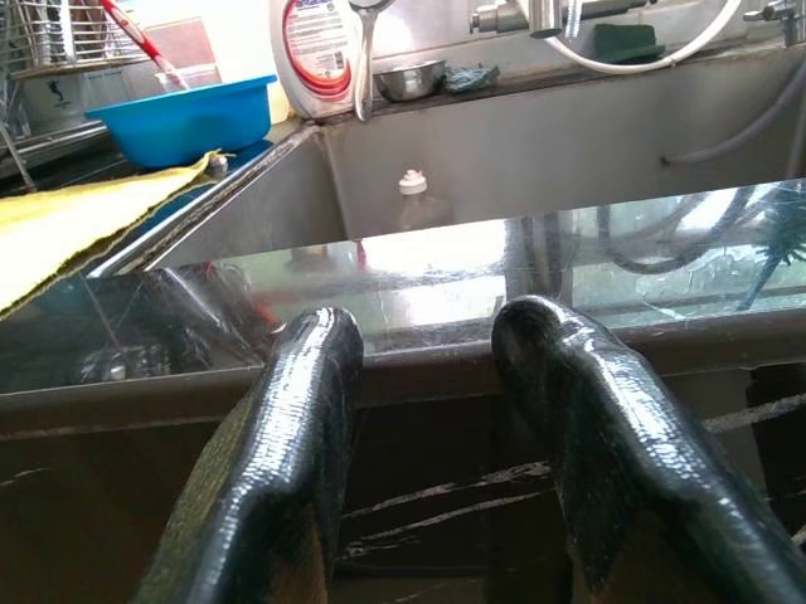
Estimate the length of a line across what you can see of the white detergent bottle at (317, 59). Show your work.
Actual size ≈ 8.6 cm
Edges: (275, 59), (355, 59)
Apparent size = 355 - 275 = 80 px
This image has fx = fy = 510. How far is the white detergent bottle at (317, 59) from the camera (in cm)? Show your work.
Depth = focal length · actual size / apparent size = 510 · 8.6 / 80 = 54.8 cm
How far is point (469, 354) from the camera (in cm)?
11.3
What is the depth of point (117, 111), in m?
0.411
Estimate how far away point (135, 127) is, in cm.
42.0
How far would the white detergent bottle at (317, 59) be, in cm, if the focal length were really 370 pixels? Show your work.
Depth = focal length · actual size / apparent size = 370 · 8.6 / 80 = 39.8 cm
